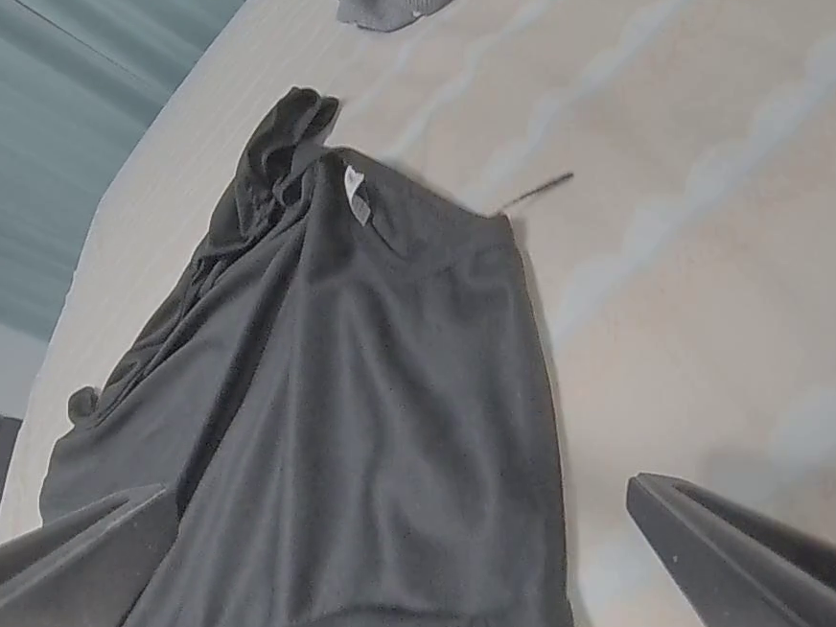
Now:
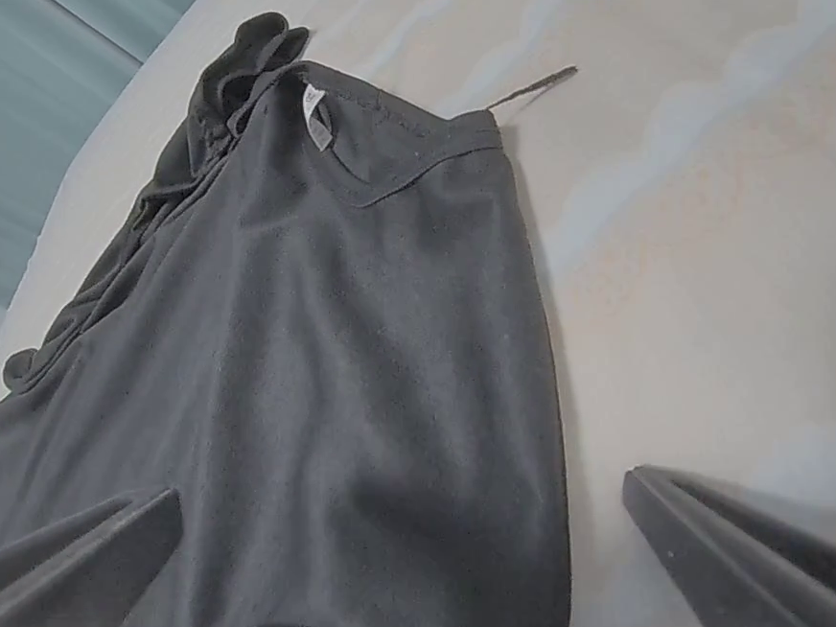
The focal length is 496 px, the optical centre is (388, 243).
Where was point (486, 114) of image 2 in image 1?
[501, 215]
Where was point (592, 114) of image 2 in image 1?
[583, 214]
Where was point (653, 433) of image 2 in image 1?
[620, 461]
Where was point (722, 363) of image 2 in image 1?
[667, 413]
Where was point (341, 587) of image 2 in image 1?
[406, 573]
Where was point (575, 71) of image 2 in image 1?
[572, 176]
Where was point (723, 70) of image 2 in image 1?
[682, 182]
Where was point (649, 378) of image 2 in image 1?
[618, 422]
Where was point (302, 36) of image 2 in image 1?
[333, 106]
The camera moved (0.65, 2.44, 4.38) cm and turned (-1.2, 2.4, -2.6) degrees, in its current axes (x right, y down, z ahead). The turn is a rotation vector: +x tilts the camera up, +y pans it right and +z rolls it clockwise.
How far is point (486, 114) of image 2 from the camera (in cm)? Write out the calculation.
Match in image 1: (501, 215)
Lens distortion: small
Corrected for the turn = (501, 215) rotated by (1.2, -2.4, 2.6) degrees = (481, 210)
Shift in y = 210 - 114 = 96 px
Pixels from centre = 210 - 243 = -33 px
Depth = (focal length * move down - pixels from centre * move ahead) / shift = (496 * 2.44 - (-33) * 4.38) / 96 = (1210.24 - (-144.54)) / 96 = 1354.78 / 96 = 14.1 cm
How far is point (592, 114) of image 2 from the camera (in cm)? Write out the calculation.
Match in image 1: (583, 214)
Lens distortion: too large to triangulate
Depth ~ 12.8 cm
